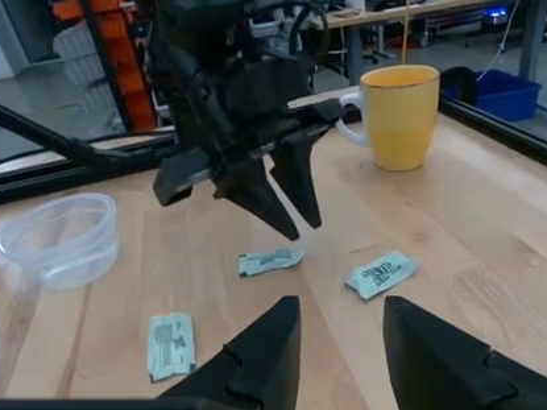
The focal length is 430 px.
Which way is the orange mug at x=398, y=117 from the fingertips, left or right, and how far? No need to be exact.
94 mm right
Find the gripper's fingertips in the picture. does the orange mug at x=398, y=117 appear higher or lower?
Higher
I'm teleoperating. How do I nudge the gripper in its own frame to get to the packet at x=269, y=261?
37 mm left, 95 mm down and 251 mm forward
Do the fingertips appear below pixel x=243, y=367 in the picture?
No
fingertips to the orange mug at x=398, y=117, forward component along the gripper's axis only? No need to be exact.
Roughly 369 mm
